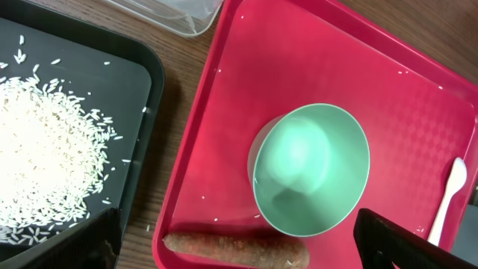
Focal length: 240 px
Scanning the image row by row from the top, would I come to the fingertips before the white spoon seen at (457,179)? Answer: no
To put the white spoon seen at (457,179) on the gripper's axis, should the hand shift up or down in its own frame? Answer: down
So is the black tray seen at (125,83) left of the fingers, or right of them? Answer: left
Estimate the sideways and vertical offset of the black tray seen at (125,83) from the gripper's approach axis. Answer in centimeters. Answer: 9.3 cm to the left and 2.4 cm up
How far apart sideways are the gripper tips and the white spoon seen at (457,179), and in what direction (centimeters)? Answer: 30.6 cm to the right
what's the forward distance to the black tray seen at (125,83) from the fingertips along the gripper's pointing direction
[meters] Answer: around 0.124 m
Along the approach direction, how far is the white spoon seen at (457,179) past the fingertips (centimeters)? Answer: around 20.4 cm
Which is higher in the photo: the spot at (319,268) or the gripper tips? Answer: the gripper tips
